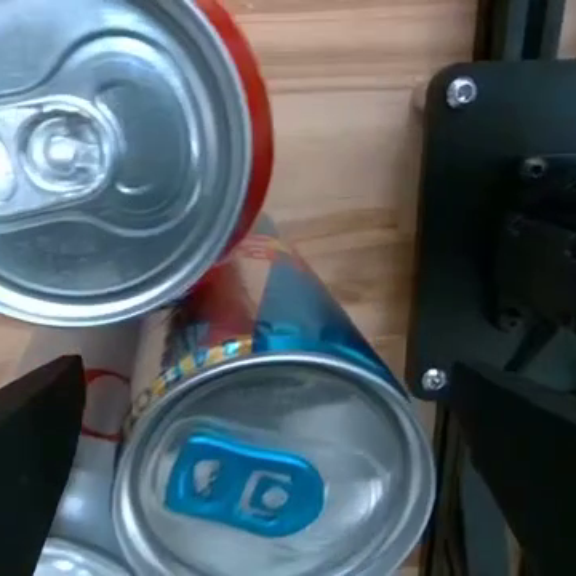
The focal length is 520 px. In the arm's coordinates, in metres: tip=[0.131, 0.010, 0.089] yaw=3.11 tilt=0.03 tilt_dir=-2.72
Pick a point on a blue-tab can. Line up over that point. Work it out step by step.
Blue-tab can: pixel (263, 466)
Going straight down, the gripper lands at: (282, 376)
Error right in the image ≈ -0.007 m
Error up in the image ≈ 0.000 m
Image right, in the arm's axes = (cos(yaw), sin(yaw)) = (cos(3.11), sin(3.11)) = (-1.000, 0.032)
Image up, in the arm's axes = (-sin(yaw), cos(yaw)) = (-0.032, -1.000)
Move = error right × image right + error up × image up = -0.007 × (-1.000, 0.032) + 0.000 × (-0.032, -1.000) = (0.007, 0.000) m
Goal = tip + move = (0.131, 0.010) + (0.007, 0.000) = (0.138, 0.010) m
Length of the move = √(0.007² + 0.000²) = 0.007 m
Lined up before moving (within 0.02 m)? 0.007 < 0.02, so yes
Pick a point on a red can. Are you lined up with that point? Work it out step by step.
Red can: pixel (71, 152)
Going straight down, the gripper lands at: (282, 376)
Error right in the image ≈ -0.035 m
Error up in the image ≈ 0.047 m
Image right, in the arm's axes = (cos(yaw), sin(yaw)) = (cos(3.11), sin(3.11)) = (-1.000, 0.032)
Image up, in the arm's axes = (-sin(yaw), cos(yaw)) = (-0.032, -1.000)
Move = error right × image right + error up × image up = -0.035 × (-1.000, 0.032) + 0.047 × (-0.032, -1.000) = (0.033, -0.048) m
Goal = tip + move = (0.131, 0.010) + (0.033, -0.048) = (0.164, -0.038) m
Length of the move = √(0.033² + (-0.048)²) = 0.058 m
Lined up (within 0.02 m)? 0.058 ≥ 0.02, so no
